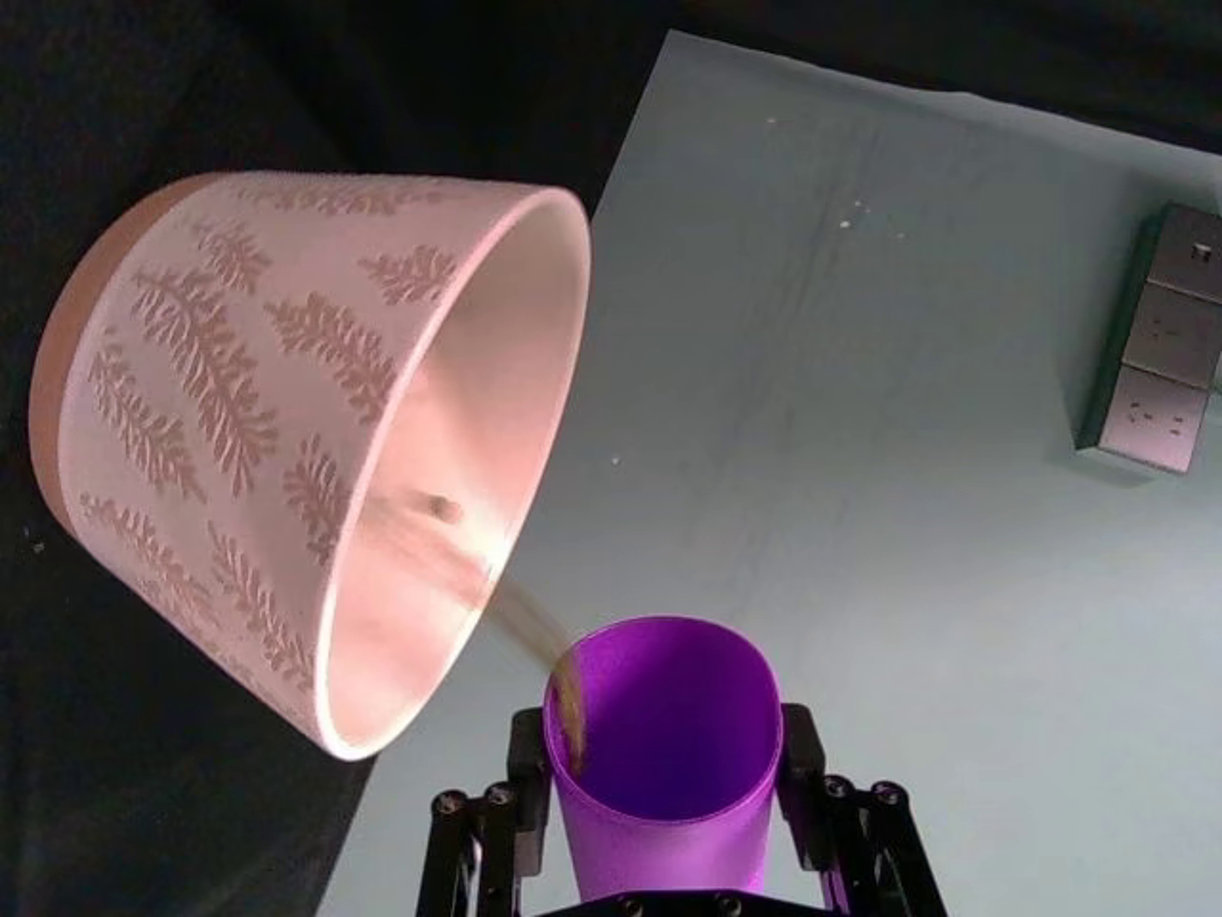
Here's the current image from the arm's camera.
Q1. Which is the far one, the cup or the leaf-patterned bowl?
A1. cup

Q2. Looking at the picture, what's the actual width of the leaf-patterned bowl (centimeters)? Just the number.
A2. 13.4

